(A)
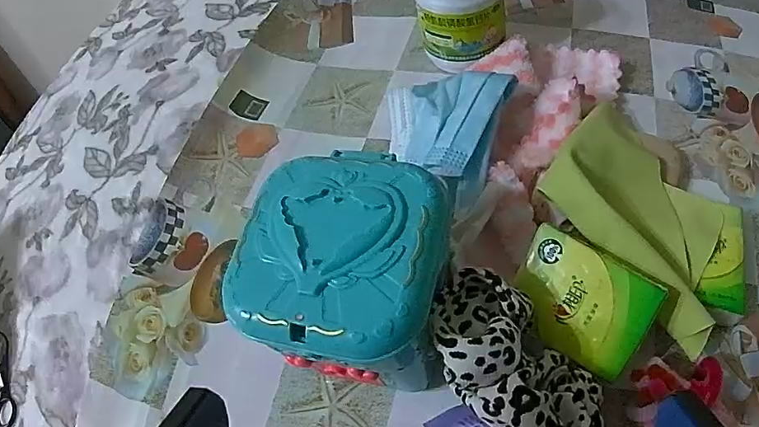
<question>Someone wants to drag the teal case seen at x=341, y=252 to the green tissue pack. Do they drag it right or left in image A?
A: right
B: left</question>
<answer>A: right</answer>
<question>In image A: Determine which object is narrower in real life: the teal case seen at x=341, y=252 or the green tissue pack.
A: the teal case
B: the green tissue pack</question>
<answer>B: the green tissue pack</answer>
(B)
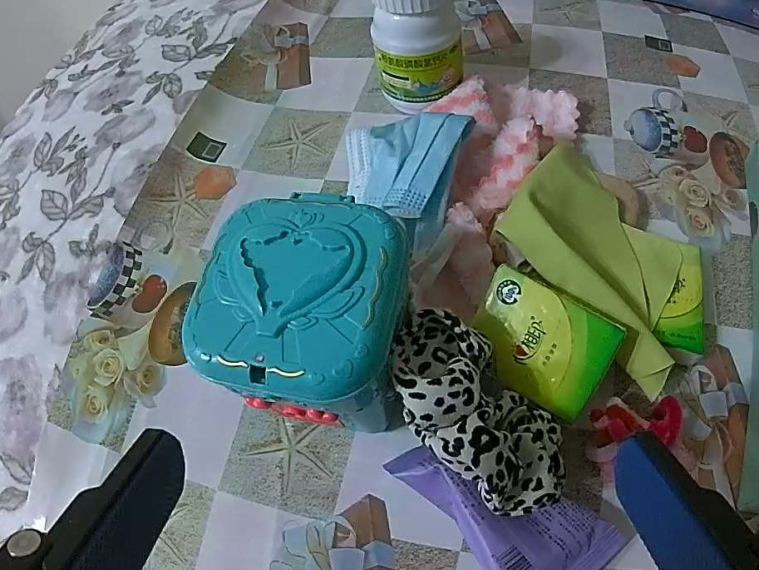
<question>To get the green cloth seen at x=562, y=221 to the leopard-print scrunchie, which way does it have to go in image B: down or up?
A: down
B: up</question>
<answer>A: down</answer>
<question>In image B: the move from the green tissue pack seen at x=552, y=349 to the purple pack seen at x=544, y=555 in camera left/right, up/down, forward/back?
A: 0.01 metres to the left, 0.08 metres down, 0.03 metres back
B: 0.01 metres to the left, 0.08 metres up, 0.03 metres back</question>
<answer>A: 0.01 metres to the left, 0.08 metres down, 0.03 metres back</answer>
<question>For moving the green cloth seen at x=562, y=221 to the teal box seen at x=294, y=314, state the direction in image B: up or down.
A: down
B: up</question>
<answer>A: down</answer>
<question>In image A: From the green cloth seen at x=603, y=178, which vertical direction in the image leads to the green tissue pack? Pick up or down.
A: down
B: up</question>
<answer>A: down</answer>
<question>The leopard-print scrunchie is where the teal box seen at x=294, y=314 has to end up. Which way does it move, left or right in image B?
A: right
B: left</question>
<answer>A: right</answer>
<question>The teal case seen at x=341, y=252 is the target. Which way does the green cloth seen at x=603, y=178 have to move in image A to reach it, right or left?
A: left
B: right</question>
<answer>A: left</answer>
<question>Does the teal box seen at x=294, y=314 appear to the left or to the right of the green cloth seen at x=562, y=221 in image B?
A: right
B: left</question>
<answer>B: left</answer>
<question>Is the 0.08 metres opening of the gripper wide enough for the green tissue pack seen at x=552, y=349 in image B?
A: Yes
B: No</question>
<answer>A: Yes</answer>
